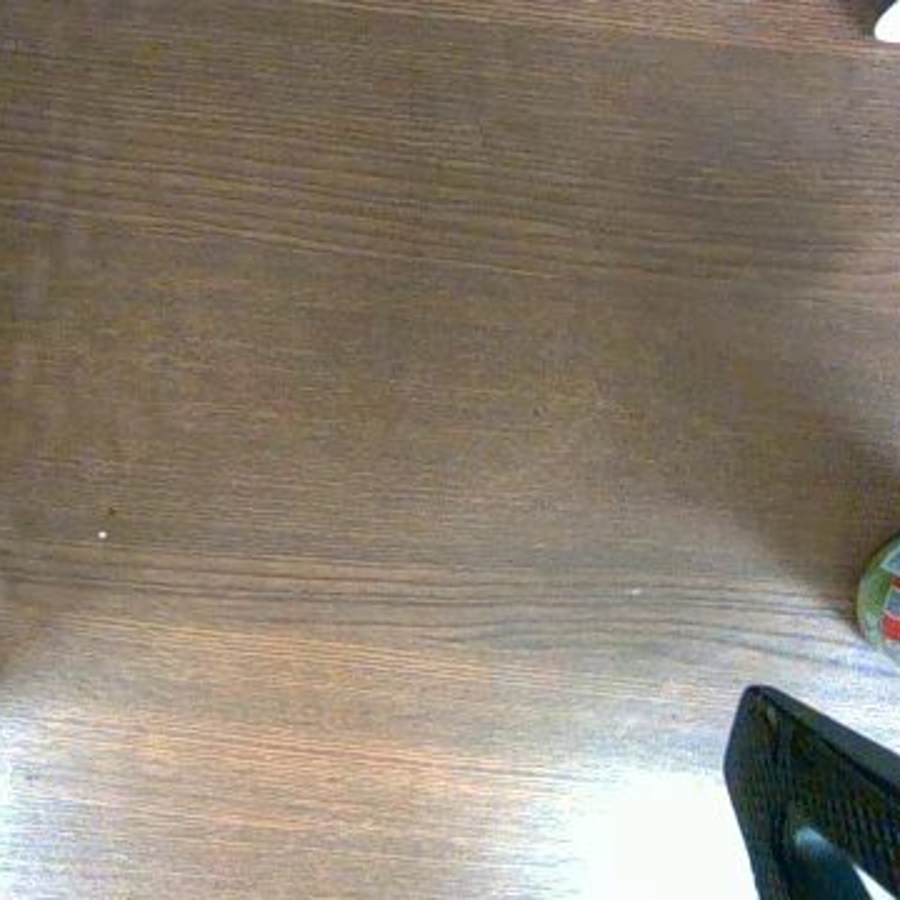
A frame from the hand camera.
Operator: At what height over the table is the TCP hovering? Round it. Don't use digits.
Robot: twenty-seven centimetres
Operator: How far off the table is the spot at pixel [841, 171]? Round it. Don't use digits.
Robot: zero centimetres
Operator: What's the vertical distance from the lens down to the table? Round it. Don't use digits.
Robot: thirty-seven centimetres
